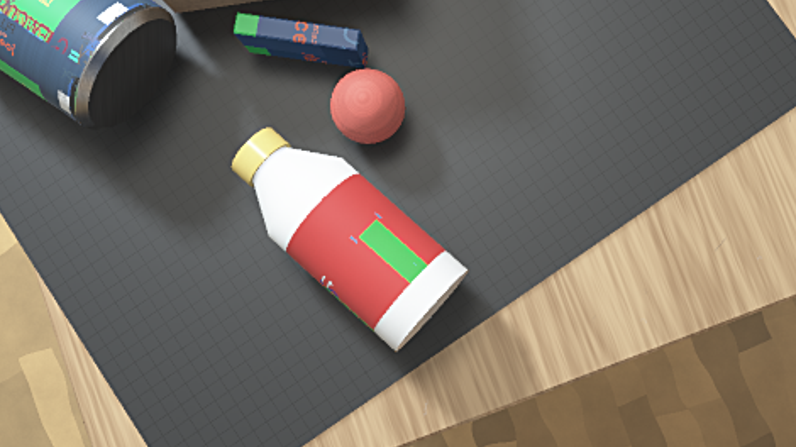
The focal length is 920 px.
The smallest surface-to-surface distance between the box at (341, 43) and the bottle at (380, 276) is 0.046 m.
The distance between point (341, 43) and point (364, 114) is 0.041 m.
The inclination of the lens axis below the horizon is 81°.
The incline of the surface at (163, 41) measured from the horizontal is 90°.
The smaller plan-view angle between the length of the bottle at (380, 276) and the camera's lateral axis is 42°.
